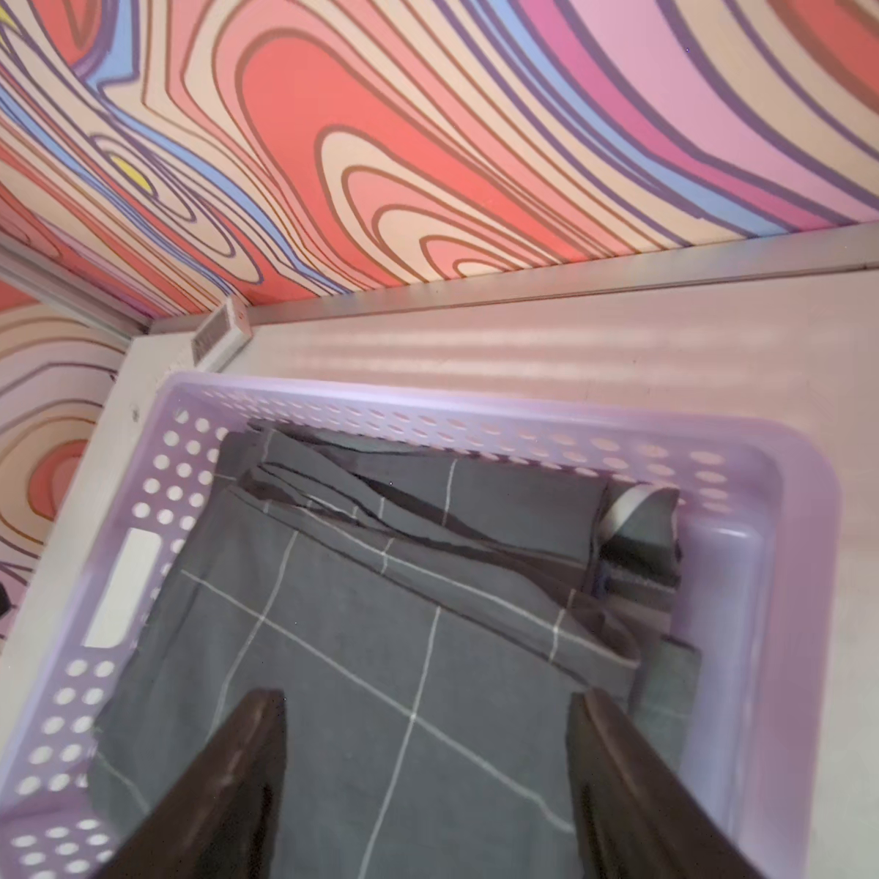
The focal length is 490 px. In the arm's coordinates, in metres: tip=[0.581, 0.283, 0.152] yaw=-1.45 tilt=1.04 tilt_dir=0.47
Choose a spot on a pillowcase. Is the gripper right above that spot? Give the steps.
Pillowcase: at (365, 670)
Where the gripper would land: (570, 719)
Error right in the image ≈ -0.089 m
Error up in the image ≈ 0.017 m
Image right, in the arm's axes = (cos(yaw), sin(yaw)) = (cos(-1.45), sin(-1.45)) = (0.121, -0.993)
Image up, in the arm's axes = (-sin(yaw), cos(yaw)) = (0.993, 0.121)
Move = error right × image right + error up × image up = -0.089 × (0.121, -0.993) + 0.017 × (0.993, 0.121) = (0.006, 0.090) m
New position = tip + move = (0.581, 0.283) + (0.006, 0.090) = (0.587, 0.373) m
Length of the move = √(0.006² + 0.090²) = 0.090 m
Lined up (within 0.02 m)? 0.090 ≥ 0.02, so no
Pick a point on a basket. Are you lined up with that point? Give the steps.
Basket: at (776, 609)
Where the gripper would land: (570, 719)
Error right in the image ≈ 0.061 m
Error up in the image ≈ 0.021 m
Image right, in the arm's axes = (cos(yaw), sin(yaw)) = (cos(-1.45), sin(-1.45)) = (0.121, -0.993)
Image up, in the arm's axes = (-sin(yaw), cos(yaw)) = (0.993, 0.121)
Move = error right × image right + error up × image up = 0.061 × (0.121, -0.993) + 0.021 × (0.993, 0.121) = (0.028, -0.058) m
New position = tip + move = (0.581, 0.283) + (0.028, -0.058) = (0.609, 0.225) m
Length of the move = √(0.028² + (-0.058)²) = 0.064 m
Lined up (within 0.02 m)? 0.064 ≥ 0.02, so no
